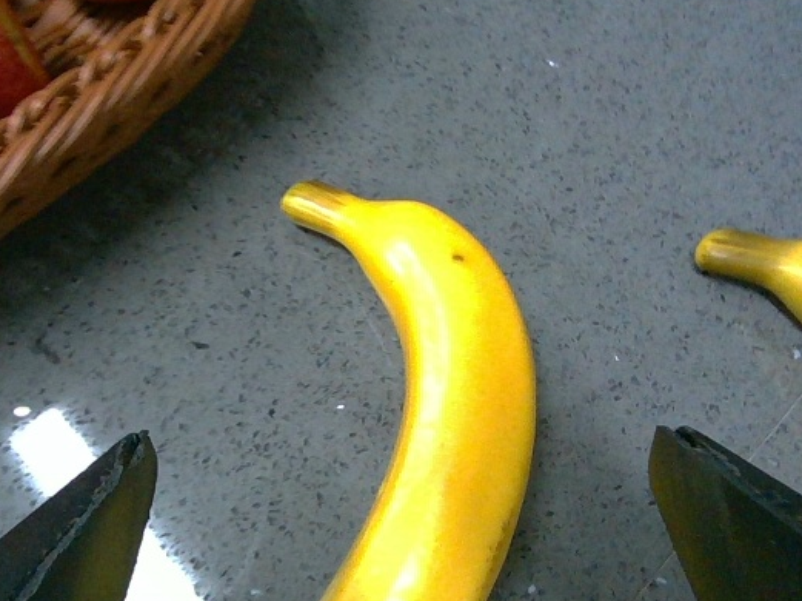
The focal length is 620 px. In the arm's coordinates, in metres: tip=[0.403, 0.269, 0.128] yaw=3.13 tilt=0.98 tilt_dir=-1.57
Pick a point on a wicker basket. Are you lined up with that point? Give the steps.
Wicker basket: at (123, 65)
Spot straight below the gripper: (363, 509)
Offset right in the picture ≈ -0.069 m
Offset up in the picture ≈ 0.112 m
Picture right, in the arm's axes = (cos(yaw), sin(yaw)) = (cos(3.13), sin(3.13)) = (-1.000, 0.012)
Picture up, in the arm's axes = (-sin(yaw), cos(yaw)) = (-0.012, -1.000)
Move = offset right · picture right + offset up · picture up = -0.069 · (-1.000, 0.012) + 0.112 · (-0.012, -1.000) = (0.068, -0.113) m
New position = tip + move = (0.403, 0.269) + (0.068, -0.113) = (0.471, 0.156) m
Distance to move = √(0.068² + (-0.113)²) = 0.132 m
Lined up (within 0.02 m)? 0.132 ≥ 0.02, so no
